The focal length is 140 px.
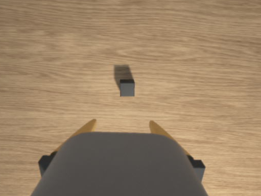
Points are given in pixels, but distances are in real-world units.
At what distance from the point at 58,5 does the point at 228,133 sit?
43.1 centimetres

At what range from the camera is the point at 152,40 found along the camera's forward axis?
0.823ft

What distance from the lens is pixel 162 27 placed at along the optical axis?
0.24 meters

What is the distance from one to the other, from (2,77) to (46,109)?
100 mm

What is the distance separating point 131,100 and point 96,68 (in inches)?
3.74

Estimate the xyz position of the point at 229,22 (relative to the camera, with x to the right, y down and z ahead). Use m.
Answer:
(0.172, -0.133, 0.249)

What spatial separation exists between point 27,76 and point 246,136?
1.608 ft

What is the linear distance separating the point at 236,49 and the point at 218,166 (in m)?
0.28

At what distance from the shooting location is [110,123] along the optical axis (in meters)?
0.31

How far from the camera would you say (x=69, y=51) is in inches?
9.74

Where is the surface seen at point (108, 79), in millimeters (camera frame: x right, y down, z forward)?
(-45, -36, 272)

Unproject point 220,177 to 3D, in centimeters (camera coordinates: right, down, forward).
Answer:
(23.3, 20.5, 38.8)

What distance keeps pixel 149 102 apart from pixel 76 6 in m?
0.22

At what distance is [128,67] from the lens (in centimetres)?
26.6

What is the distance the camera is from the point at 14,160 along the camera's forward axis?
33.0 centimetres

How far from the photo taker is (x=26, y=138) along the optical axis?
309 mm

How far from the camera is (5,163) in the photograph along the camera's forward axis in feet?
1.08

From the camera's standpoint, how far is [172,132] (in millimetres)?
327
